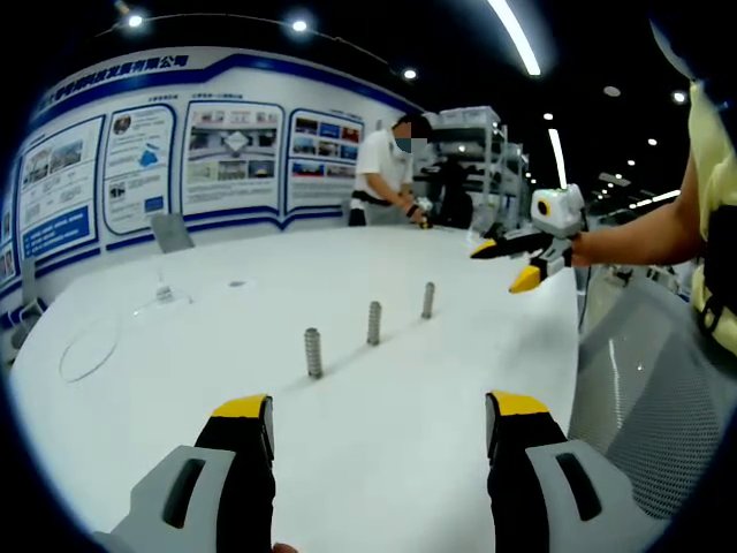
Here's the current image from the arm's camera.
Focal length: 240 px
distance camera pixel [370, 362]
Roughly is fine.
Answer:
11 inches
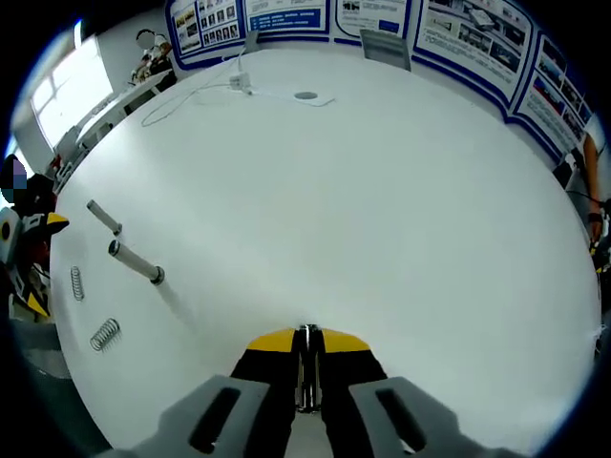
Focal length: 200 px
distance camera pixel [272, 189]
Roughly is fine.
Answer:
7 inches
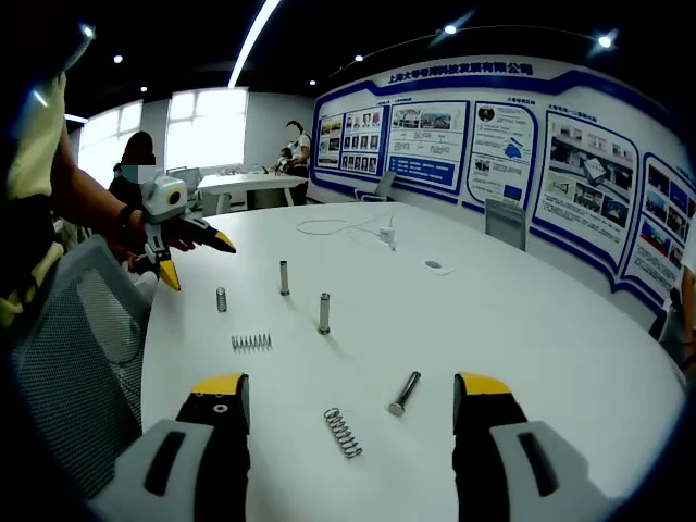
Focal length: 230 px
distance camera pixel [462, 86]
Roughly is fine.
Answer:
64 inches
